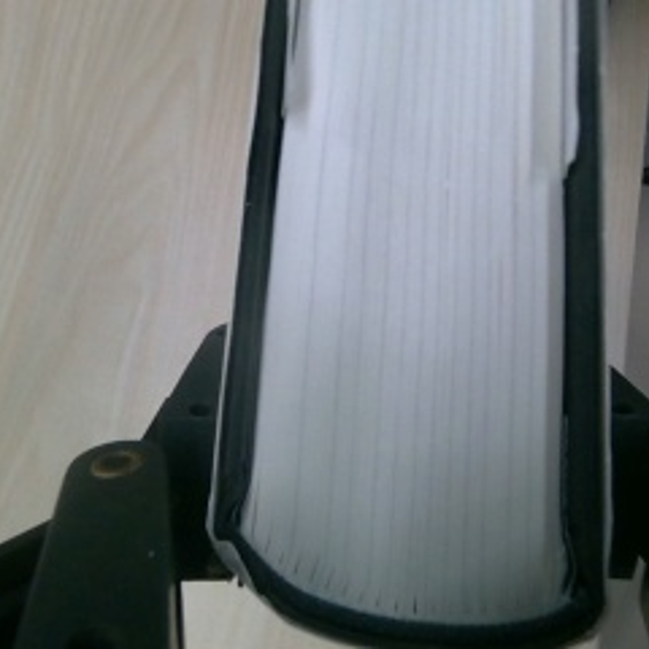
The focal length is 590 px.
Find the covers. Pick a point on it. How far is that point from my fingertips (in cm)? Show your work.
Where the fingertips would meet: at (380, 363), depth ≈ 11.4 cm
Covers: at (412, 336), depth ≈ 7.7 cm
Forward = object depth - fingertip depth = 7.7 - 11.4 = -3.7 cm
Right of the fingertips ≈ 0.1 cm
Down from the fingertips ≈ -0.6 cm
Distance = √(forward² + right² + down²) = √((-3.7)² + 0.1² + (-0.6)²) = 3.7 cm
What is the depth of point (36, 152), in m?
0.30
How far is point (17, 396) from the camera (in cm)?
27.0
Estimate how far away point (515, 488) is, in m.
0.07
